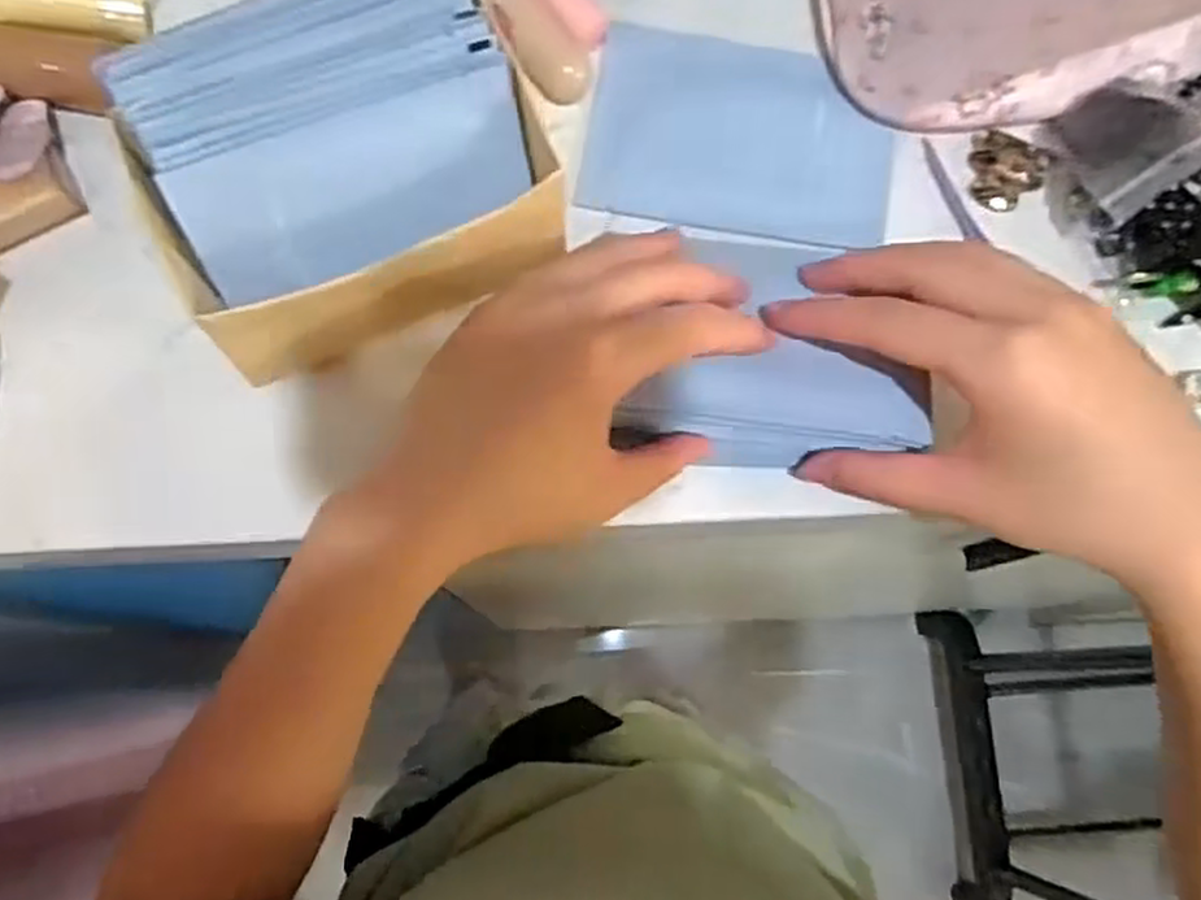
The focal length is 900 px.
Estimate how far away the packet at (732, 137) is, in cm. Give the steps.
Opposite edges: (589, 114), (892, 167)
True size ≈ 12.0 cm
Size in pixels = √((892 − 589)² + (167 − 114)²) = 308 px
Depth = focal length × true size ÷ size in pixels = 900 × 12.0 ÷ 308 = 35.1 cm
